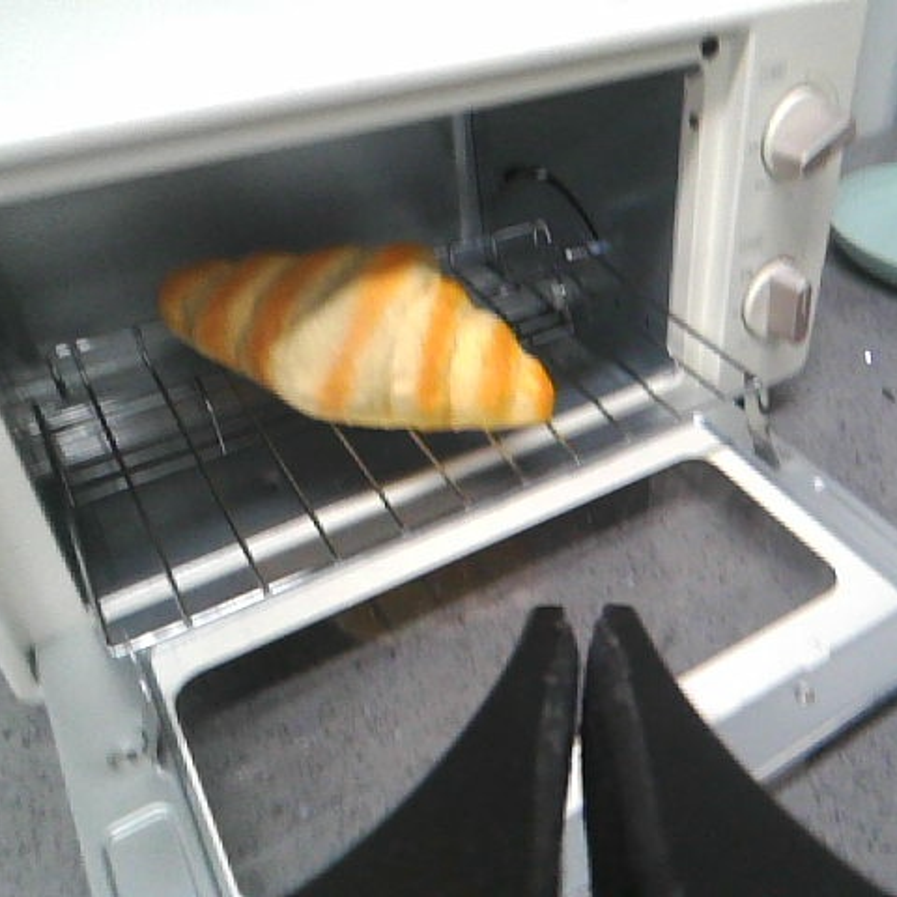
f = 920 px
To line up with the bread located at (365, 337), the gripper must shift left.
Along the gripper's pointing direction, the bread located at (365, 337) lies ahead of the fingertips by 21.8 centimeters.
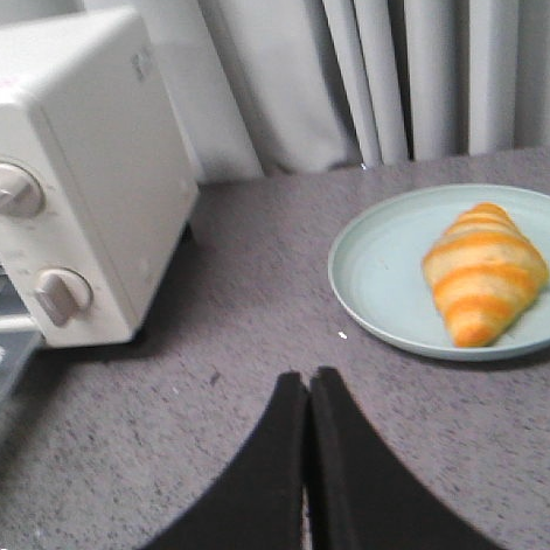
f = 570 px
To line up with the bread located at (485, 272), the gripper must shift right.
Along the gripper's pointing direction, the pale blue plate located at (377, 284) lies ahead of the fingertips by 31.5 centimeters.
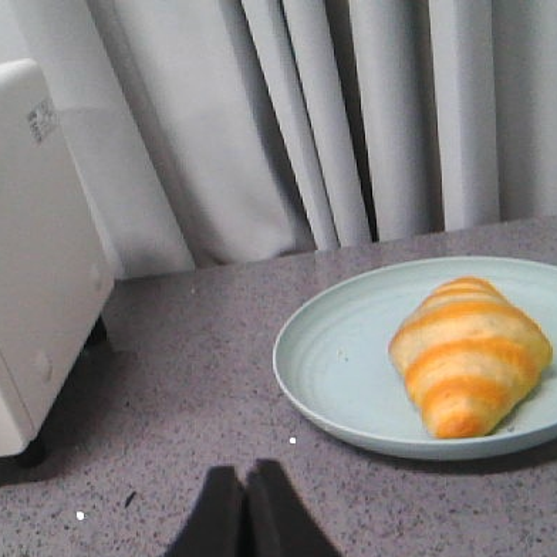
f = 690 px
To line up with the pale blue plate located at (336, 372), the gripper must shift right.
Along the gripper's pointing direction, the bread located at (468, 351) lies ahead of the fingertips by 23.1 centimeters.
